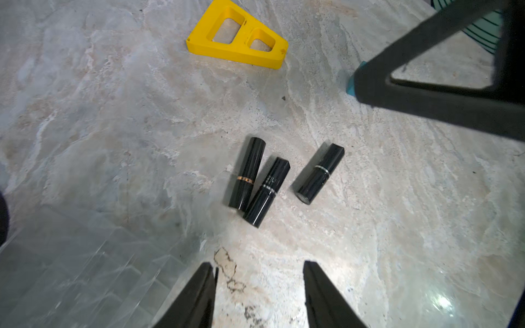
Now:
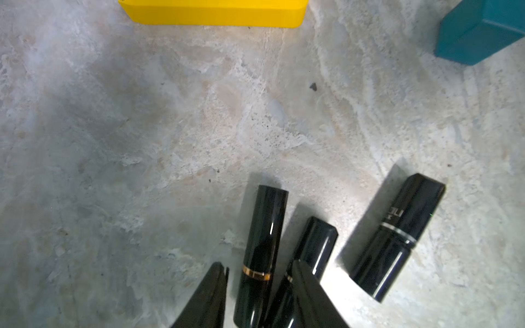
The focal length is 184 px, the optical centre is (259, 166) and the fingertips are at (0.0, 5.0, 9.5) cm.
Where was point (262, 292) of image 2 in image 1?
[248, 188]
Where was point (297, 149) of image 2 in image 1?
[272, 127]
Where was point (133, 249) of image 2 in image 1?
[170, 168]
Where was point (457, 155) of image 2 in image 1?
[356, 142]
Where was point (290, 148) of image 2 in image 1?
[269, 126]
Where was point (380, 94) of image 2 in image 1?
[318, 107]
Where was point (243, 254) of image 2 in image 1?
[237, 178]
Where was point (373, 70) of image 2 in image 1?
[315, 95]
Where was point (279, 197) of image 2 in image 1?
[260, 143]
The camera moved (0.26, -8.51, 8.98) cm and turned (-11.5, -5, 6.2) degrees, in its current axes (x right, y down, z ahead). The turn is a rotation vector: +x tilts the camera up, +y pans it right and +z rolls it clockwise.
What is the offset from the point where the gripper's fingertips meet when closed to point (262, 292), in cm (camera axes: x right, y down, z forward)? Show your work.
In image 1: (248, 188)
Lens distortion: small
Without the rotation = (248, 188) rotated by (11.5, 5, -6.2) degrees = (265, 151)
Disparity in y = 151 − 292 = -141 px
Pixels from centre = 151 − 166 = -15 px
Depth = (focal length × move down − pixels from centre × move ahead) ÷ disparity = (184 × (-8.51) − (-15) × 8.98) ÷ (-141) = (-1565.84 − (-134.7)) ÷ (-141) = -1431.14 ÷ (-141) = 10.1 cm
Right of the camera ≈ 0.2 cm
Down from the camera ≈ 6.4 cm
From the fingertips = (right, down, depth) − fingertips = (0.2, 6.4, 10.1) − (0.0, 5.0, 9.5) = (0.2, 1.4, 0.6) cm
Is that point where the fingertips would close? maybe
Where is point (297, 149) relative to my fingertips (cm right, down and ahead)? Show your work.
In image 1: (272, 127)
Lens distortion: small
Without the rotation = (272, 127) rotated by (11.5, 5, -6.2) degrees = (283, 83)
Disparity in y = 83 − 149 = -66 px
Pixels from centre = 83 − 166 = -83 px
Depth = (focal length × move down − pixels from centre × move ahead) ÷ disparity = (184 × (-8.51) − (-83) × 8.98) ÷ (-66) = (-1565.84 − (-745.34)) ÷ (-66) = -820.5 ÷ (-66) = 12.4 cm
Right of the camera = (x − centre x) × depth ÷ focal length = (297 − 259) × 12.4 ÷ 184 = 2.6 cm
Down from the camera = (y − centre y) × depth ÷ focal length = (149 − 166) × 12.4 ÷ 184 = -1.1 cm
From the fingertips = (right, down, depth) − fingertips = (2.6, -1.1, 12.4) − (0.0, 5.0, 9.5) = (2.6, -6.1, 2.9) cm
Is that point where the fingertips would close? no
